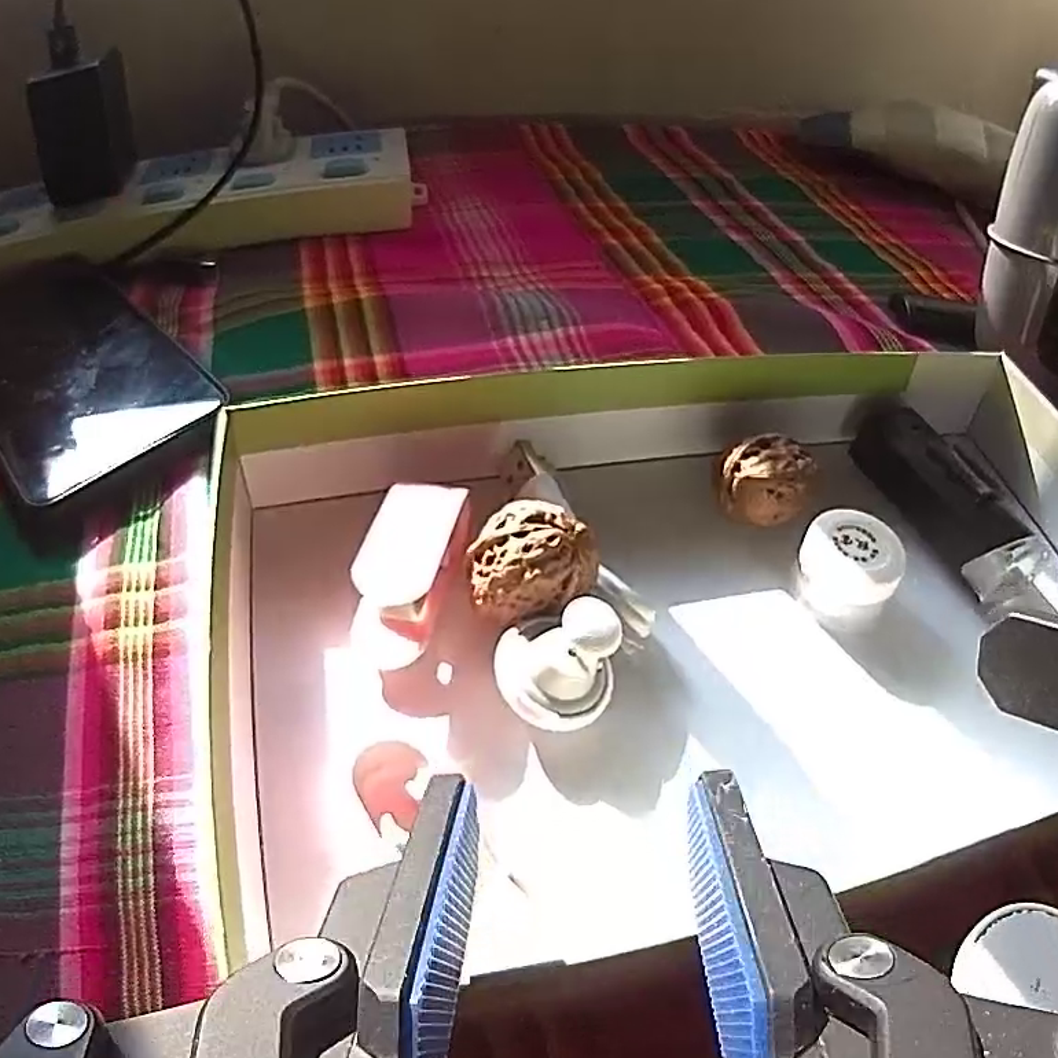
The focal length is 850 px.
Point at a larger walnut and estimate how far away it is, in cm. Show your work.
Pixel: (531, 559)
Opposite edges: (467, 570), (596, 547)
Apparent span = √((596 − 467)² + (570 − 547)²) = 131 px
Actual span ≈ 2.9 cm
Distance from the camera = focal length × actual span / apparent span = 850 × 2.9 / 131 = 18.8 cm
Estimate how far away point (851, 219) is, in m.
0.407
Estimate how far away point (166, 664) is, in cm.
18.9
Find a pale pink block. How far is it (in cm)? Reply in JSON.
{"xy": [412, 542], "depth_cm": 18.8}
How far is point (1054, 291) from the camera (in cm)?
26.3
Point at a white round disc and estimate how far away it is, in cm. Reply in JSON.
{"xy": [1025, 951], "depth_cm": 12.7}
